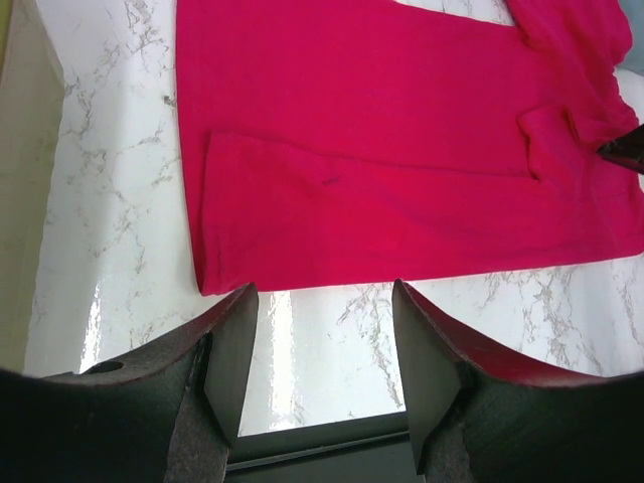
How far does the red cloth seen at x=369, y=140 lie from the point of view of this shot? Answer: That's 40.1 cm.
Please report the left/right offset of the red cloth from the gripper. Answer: Approximately 4.5 cm to the right.
